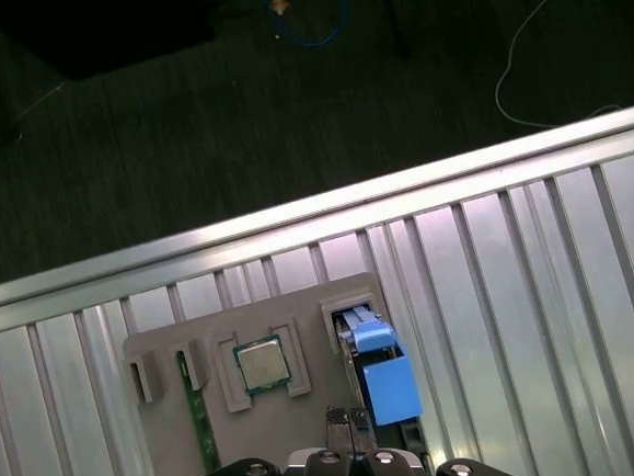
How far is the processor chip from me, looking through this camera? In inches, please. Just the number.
12.7

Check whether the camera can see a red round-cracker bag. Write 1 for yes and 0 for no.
0

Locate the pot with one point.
Not visible

